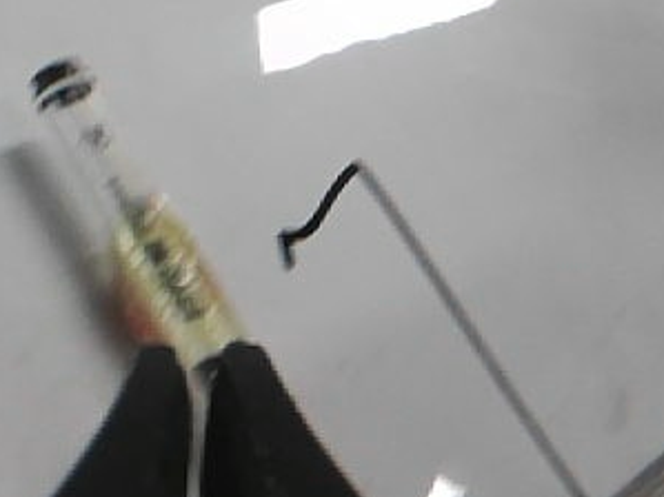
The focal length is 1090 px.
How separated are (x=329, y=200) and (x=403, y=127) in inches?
1.95

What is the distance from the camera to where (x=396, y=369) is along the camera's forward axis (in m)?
0.308

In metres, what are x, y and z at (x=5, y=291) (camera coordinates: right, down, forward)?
(-0.074, 0.010, 0.245)

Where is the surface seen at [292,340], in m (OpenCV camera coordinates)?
(-0.011, 0.024, 0.290)

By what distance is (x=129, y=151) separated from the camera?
0.926 ft

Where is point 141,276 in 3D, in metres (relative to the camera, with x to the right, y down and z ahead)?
(-0.044, 0.007, 0.253)

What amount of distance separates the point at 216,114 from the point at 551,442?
0.134 metres

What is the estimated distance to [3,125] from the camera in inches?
10.33

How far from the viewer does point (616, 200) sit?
0.408 meters

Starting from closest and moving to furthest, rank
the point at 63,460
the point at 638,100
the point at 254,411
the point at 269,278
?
the point at 254,411 < the point at 63,460 < the point at 269,278 < the point at 638,100

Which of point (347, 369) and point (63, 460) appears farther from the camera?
point (347, 369)

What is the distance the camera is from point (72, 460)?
0.786ft

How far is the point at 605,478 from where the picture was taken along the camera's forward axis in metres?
0.339

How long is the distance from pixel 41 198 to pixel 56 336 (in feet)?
0.114

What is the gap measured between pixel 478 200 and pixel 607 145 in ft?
0.278

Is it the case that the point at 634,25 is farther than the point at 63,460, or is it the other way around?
the point at 634,25

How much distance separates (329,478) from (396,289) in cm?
23.2

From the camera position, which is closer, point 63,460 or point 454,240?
point 63,460

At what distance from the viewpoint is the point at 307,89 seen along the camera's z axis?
0.334 metres

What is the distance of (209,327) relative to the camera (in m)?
0.252

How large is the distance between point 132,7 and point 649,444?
20.5 cm

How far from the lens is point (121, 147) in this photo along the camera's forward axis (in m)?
0.281

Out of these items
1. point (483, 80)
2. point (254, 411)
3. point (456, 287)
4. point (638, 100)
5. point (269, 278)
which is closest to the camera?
point (254, 411)
